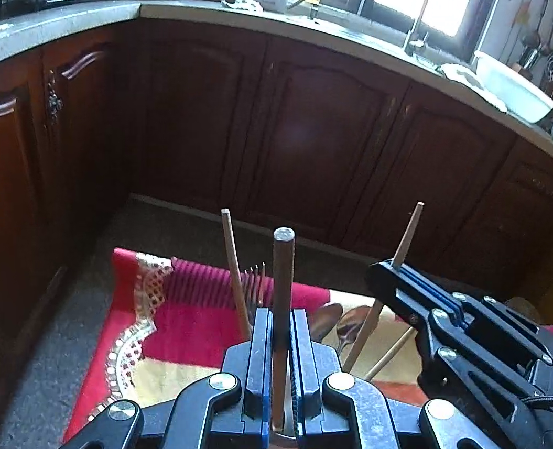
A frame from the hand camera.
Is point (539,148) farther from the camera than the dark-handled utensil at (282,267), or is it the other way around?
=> Point (539,148)
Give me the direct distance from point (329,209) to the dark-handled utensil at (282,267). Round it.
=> 1.02 m
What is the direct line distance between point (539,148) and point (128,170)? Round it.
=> 1.44 m
